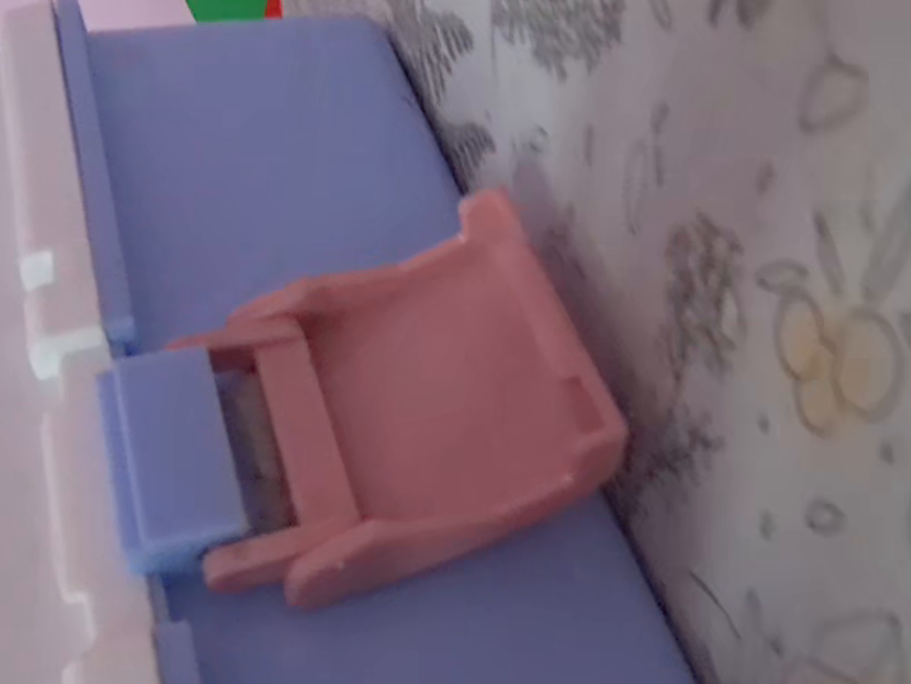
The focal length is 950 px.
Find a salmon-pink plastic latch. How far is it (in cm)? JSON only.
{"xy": [440, 407], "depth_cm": 14.0}
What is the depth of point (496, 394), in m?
0.139
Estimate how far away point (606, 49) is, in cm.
12.2
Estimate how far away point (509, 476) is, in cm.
13.4
